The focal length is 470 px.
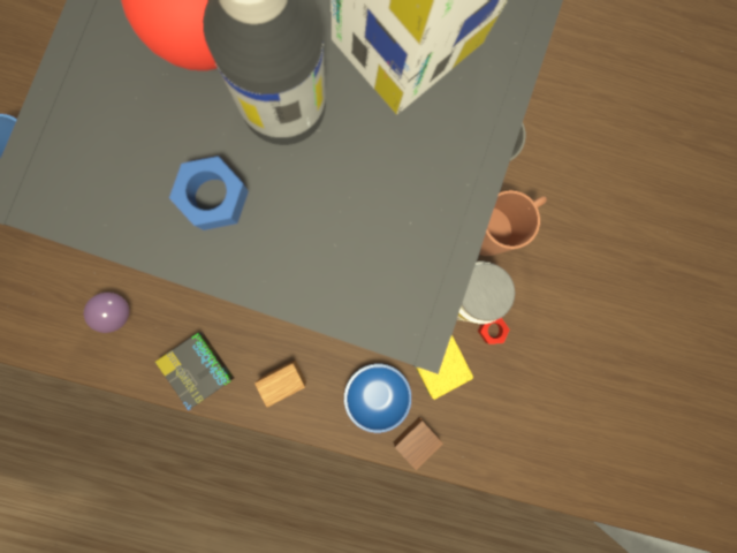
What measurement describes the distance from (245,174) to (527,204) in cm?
45.9

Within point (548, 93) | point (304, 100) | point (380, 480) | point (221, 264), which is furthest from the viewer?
point (380, 480)

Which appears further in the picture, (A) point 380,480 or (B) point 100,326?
(A) point 380,480

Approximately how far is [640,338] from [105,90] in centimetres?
78.0

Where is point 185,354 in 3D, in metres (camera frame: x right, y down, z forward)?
(-0.261, 0.111, 0.666)

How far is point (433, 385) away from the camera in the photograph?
0.690m

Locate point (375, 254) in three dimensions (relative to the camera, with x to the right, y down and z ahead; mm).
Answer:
(5, -15, 309)

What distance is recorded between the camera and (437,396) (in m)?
0.690

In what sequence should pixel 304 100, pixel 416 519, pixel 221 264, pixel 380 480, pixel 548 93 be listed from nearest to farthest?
pixel 304 100, pixel 221 264, pixel 548 93, pixel 416 519, pixel 380 480

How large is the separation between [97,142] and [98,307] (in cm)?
40.7

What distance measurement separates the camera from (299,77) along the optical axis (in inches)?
8.96

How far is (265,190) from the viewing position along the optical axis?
0.306 meters

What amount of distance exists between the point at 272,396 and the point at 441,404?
0.841ft

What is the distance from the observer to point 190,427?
1.170m

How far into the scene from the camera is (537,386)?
0.728 metres

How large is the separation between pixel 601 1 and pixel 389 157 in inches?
27.39

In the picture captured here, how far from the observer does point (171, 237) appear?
0.985 feet

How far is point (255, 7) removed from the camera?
0.606 feet

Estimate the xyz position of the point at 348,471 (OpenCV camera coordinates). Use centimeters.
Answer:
(-5.1, 49.3, 117.8)

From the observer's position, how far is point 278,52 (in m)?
0.210

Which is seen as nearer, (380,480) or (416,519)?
(416,519)

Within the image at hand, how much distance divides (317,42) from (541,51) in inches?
7.20
